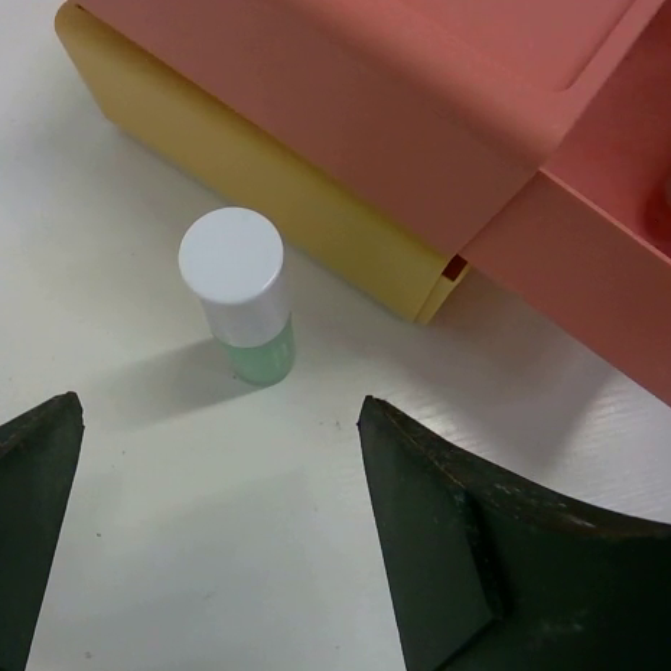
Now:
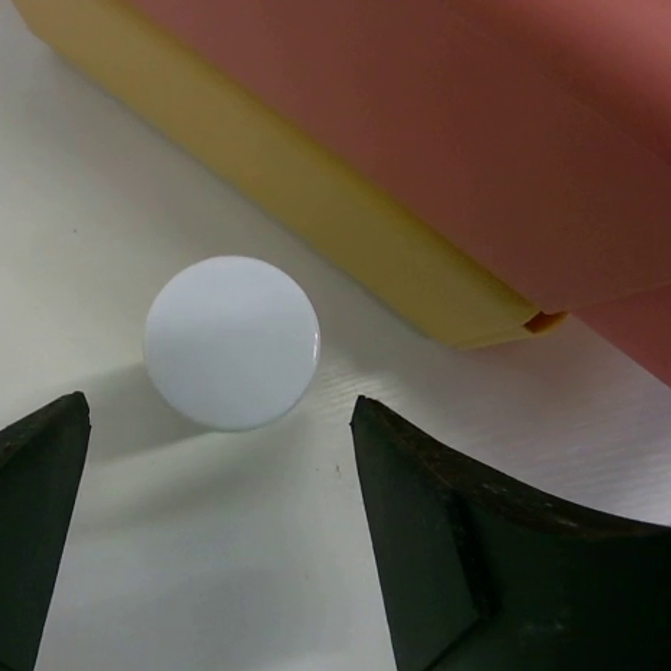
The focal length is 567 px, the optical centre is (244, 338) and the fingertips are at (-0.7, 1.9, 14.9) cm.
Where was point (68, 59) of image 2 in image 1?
[127, 132]
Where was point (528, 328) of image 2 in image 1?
[447, 276]
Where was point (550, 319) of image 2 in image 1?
[460, 268]
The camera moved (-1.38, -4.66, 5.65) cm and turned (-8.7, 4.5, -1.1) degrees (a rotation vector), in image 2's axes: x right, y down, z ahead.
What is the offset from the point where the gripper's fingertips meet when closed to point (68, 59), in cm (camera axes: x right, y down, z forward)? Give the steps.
Same point in image 1: (127, 132)
Lens distortion: small
Without the rotation = (127, 132) rotated by (8.7, -4.5, 1.1) degrees = (75, 19)
Shift in y = 19 - 59 = -40 px
Pixels from centre = 19 - 338 = -319 px
Depth = (focal length · move down - pixels from centre · move ahead) / shift = (567 · (-4.66) - (-319) · 5.65) / (-40) = (-2642.22 - (-1802.35)) / (-40) = -839.87 / (-40) = 21.0 cm
Right of the camera = (x - centre x) · depth / focal length = (68 - 244) · 21.0 / 567 = -6.5 cm
Down from the camera = (y - centre y) · depth / focal length = (59 - 338) · 21.0 / 567 = -10.3 cm
Offset = (right, down, depth) - fingertips = (-6.5, -10.3, 21.0) - (-0.7, 1.9, 14.9) = (-5.8, -12.2, 6.1) cm
Would closing now pinch that exact spot? no
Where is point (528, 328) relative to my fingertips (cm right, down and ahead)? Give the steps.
Same point in image 1: (447, 276)
Lens distortion: small
Without the rotation = (447, 276) rotated by (8.7, -4.5, 1.1) degrees = (405, 193)
Shift in y = 193 - 328 = -135 px
Pixels from centre = 193 - 338 = -145 px
Depth = (focal length · move down - pixels from centre · move ahead) / shift = (567 · (-4.66) - (-145) · 5.65) / (-135) = (-2642.22 - (-819.25)) / (-135) = -1822.97 / (-135) = 13.5 cm
Right of the camera = (x - centre x) · depth / focal length = (528 - 244) · 13.5 / 567 = 6.8 cm
Down from the camera = (y - centre y) · depth / focal length = (328 - 338) · 13.5 / 567 = -0.2 cm
Offset = (right, down, depth) - fingertips = (6.8, -0.2, 13.5) - (-0.7, 1.9, 14.9) = (7.5, -2.1, -1.4) cm
Would closing now pinch that exact spot? no
